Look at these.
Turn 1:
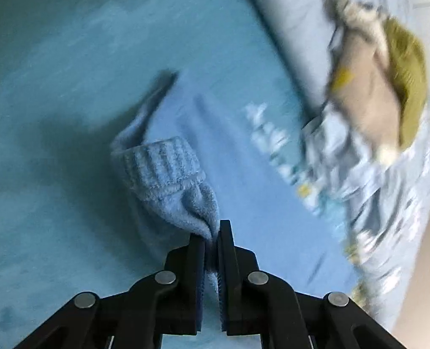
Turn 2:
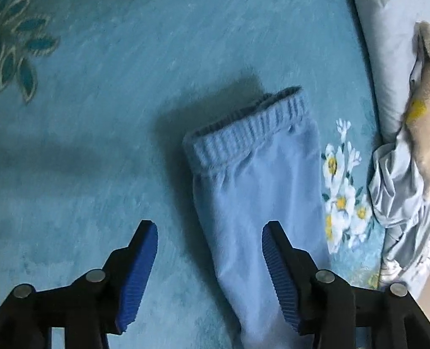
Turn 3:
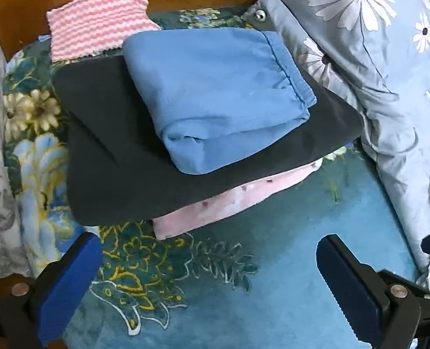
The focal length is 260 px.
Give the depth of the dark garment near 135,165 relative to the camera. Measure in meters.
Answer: The photo places the dark garment near 135,165 at a depth of 0.249 m.
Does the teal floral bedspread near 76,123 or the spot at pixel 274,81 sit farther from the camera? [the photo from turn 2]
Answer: Given the teal floral bedspread near 76,123 and the spot at pixel 274,81, the farther one from the lens is the spot at pixel 274,81.
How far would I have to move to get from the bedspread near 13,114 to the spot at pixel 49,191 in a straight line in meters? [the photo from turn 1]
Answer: The distance from the bedspread near 13,114 to the spot at pixel 49,191 is 0.082 m.
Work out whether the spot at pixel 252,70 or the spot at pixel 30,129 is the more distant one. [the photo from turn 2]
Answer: Of the spot at pixel 252,70 and the spot at pixel 30,129, the camera is farther from the spot at pixel 252,70.
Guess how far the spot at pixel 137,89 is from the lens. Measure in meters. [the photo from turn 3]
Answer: The spot at pixel 137,89 has a depth from the camera of 0.257 m.
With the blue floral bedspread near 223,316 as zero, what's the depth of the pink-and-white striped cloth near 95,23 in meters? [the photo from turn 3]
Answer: The front-to-back separation from the blue floral bedspread near 223,316 back to the pink-and-white striped cloth near 95,23 is 0.063 m.
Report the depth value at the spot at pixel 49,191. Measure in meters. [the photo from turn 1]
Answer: The photo places the spot at pixel 49,191 at a depth of 0.214 m.
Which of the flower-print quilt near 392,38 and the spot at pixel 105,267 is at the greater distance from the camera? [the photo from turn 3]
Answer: Between the flower-print quilt near 392,38 and the spot at pixel 105,267, the object deeper in the scene is the flower-print quilt near 392,38.
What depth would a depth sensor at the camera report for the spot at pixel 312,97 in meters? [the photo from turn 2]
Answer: Measured from the camera, the spot at pixel 312,97 is 0.221 m away.
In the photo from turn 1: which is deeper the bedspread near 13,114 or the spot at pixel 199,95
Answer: Between the spot at pixel 199,95 and the bedspread near 13,114, the one that lies farther from the camera is the spot at pixel 199,95.
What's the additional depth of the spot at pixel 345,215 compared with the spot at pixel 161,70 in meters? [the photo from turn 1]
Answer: The extra depth of the spot at pixel 345,215 over the spot at pixel 161,70 is 0.241 m.
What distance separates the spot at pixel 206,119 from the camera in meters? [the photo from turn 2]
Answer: The distance between the lens and the spot at pixel 206,119 is 0.172 m.
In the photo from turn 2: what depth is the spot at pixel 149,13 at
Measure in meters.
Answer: The z-distance from the camera to the spot at pixel 149,13 is 0.134 m.
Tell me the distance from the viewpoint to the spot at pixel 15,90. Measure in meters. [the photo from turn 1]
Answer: Looking through the camera, the spot at pixel 15,90 is about 0.180 m away.
